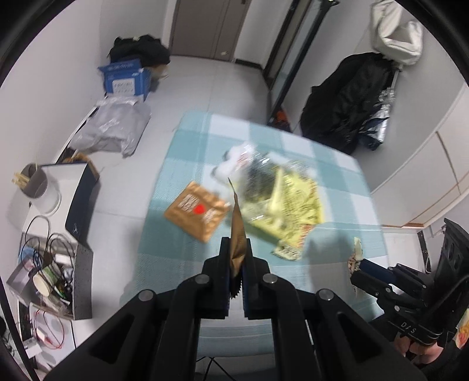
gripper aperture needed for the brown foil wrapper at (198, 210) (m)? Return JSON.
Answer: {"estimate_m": 0.060}
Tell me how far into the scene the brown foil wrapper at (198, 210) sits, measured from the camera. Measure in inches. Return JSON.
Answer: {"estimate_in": 8.4}
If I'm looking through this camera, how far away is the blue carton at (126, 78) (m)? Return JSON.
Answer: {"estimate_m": 0.755}
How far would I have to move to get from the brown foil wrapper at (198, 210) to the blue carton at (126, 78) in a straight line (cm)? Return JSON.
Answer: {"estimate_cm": 109.5}
